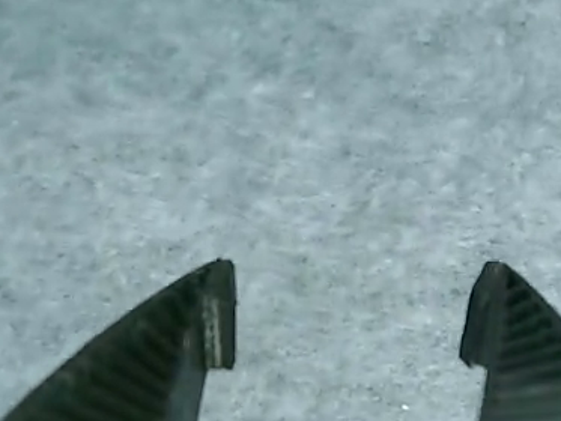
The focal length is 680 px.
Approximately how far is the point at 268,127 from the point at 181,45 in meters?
0.029

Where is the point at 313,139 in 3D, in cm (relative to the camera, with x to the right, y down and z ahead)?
(0.8, -1.8, 16.9)

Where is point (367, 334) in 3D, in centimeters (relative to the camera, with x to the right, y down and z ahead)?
(2.5, 3.5, 19.8)

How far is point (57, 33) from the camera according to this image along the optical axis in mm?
160

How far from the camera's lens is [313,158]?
0.172 m

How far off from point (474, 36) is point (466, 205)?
0.044 m

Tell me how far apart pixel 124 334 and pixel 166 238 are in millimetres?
80

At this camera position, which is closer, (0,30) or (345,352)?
(0,30)

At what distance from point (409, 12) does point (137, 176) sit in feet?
0.260

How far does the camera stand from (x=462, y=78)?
161mm

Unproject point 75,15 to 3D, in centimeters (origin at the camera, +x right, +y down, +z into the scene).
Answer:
(-4.7, -4.5, 15.7)

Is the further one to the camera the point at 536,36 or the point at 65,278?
the point at 65,278

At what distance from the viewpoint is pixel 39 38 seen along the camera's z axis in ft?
0.526

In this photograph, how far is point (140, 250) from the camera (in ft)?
0.614

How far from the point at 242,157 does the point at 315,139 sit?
1.9 cm

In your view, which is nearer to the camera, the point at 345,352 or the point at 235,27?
the point at 235,27

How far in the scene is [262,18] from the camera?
0.511 feet

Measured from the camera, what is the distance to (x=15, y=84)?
0.166 metres

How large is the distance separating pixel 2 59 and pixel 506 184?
0.128 m

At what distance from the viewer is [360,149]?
0.170 metres

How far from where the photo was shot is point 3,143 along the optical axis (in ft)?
0.570
